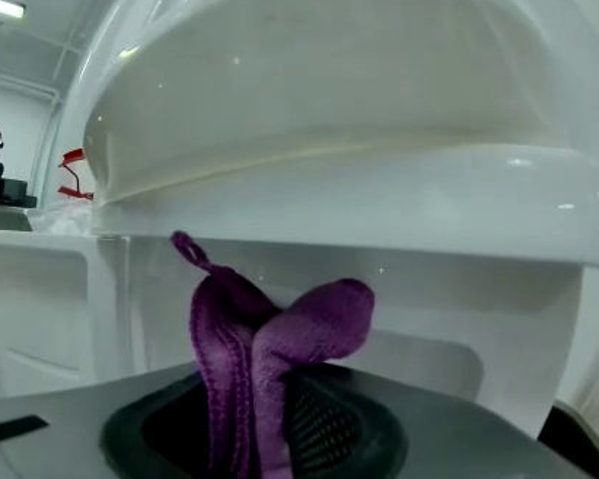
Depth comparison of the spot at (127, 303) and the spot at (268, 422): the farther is the spot at (127, 303).
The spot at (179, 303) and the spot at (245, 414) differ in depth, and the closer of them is the spot at (245, 414).
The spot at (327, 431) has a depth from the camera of 6.3 cm.
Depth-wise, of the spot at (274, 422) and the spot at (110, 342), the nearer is the spot at (274, 422).
